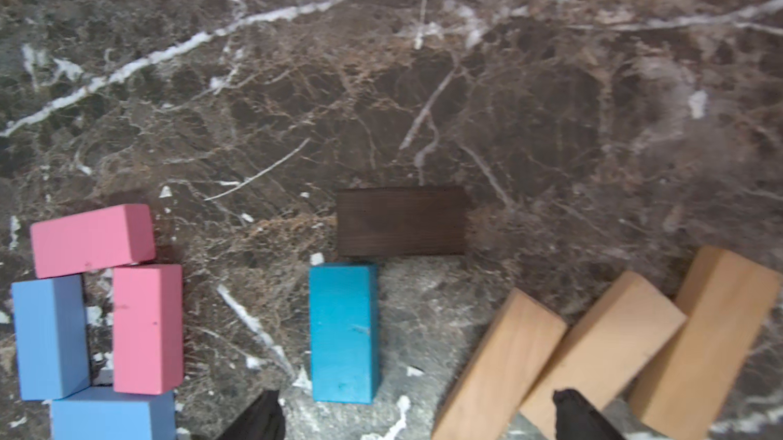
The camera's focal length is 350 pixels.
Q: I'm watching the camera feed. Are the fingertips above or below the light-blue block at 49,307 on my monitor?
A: below
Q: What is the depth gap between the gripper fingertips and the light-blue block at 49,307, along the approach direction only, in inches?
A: about 3.2 inches
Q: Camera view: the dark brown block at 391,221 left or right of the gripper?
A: left
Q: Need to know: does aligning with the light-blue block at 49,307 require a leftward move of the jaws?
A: yes
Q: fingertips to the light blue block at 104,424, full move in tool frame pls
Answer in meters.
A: left 0.163 meters, down 0.085 meters and forward 0.052 meters
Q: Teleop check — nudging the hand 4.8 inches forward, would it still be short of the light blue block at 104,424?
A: no
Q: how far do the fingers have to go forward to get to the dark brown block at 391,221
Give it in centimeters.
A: about 7.9 centimeters
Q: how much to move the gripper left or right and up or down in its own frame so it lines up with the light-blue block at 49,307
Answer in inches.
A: left 7.8 inches and down 1.5 inches
